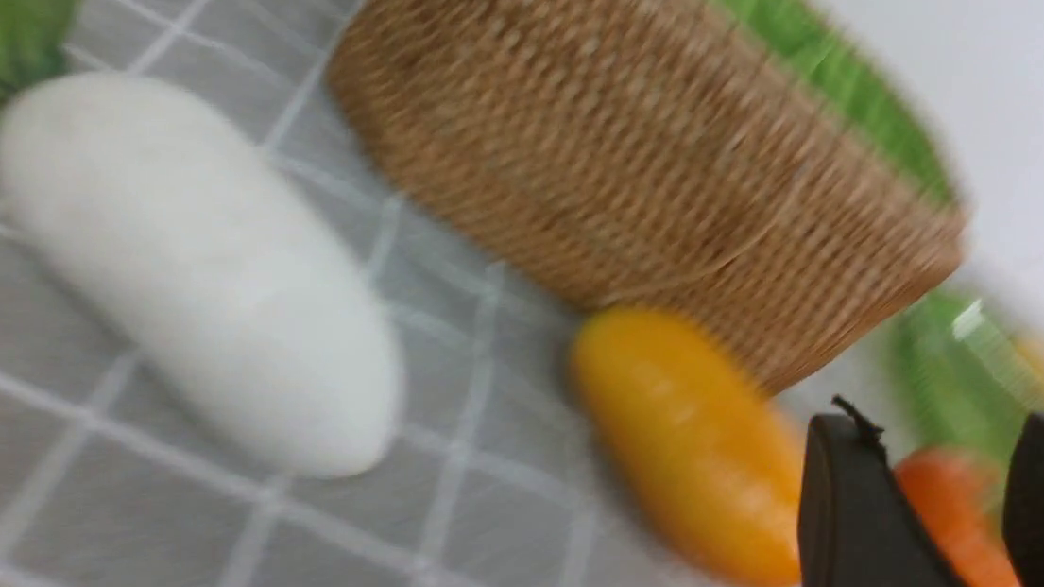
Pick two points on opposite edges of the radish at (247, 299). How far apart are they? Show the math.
Physical span ≈ 14.0 cm
Opposite edges: (33, 87), (392, 442)
Span in the image = √((392 - 33)² + (442 - 87)²) = 505 px
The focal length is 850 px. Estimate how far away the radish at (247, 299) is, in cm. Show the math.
Distance from the camera = focal length · physical span / span in the image = 850 · 14.0 / 505 = 23.6 cm
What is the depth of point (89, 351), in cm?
21.7
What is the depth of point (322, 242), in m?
0.25
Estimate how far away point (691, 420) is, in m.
0.29
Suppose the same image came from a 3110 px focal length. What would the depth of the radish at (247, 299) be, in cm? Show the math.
Distance from the camera = focal length · physical span / span in the image = 3110 · 14.0 / 505 = 86.2 cm
